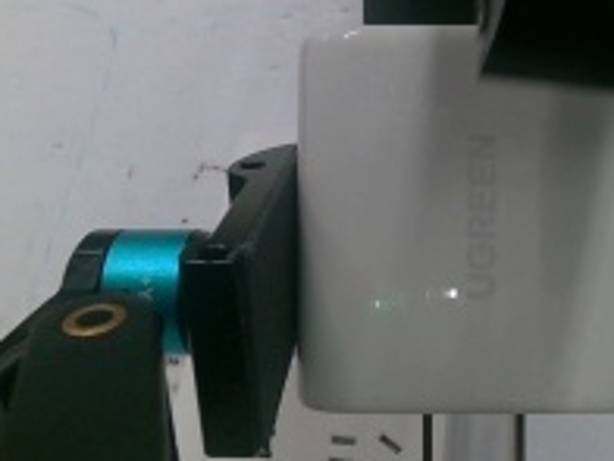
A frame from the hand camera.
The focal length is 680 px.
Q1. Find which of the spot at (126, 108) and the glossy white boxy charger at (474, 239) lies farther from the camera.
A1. spot at (126, 108)

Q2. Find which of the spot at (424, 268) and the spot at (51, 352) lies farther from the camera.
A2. spot at (424, 268)

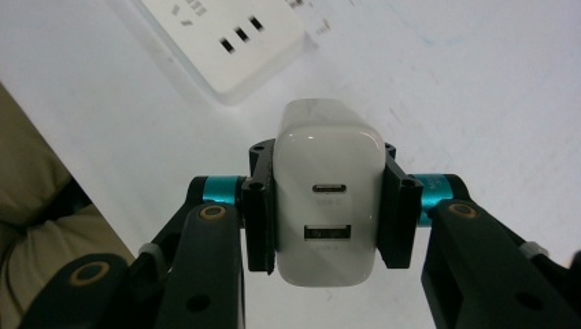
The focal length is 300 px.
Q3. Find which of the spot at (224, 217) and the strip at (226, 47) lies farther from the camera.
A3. strip at (226, 47)

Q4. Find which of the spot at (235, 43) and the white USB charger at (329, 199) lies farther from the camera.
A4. spot at (235, 43)

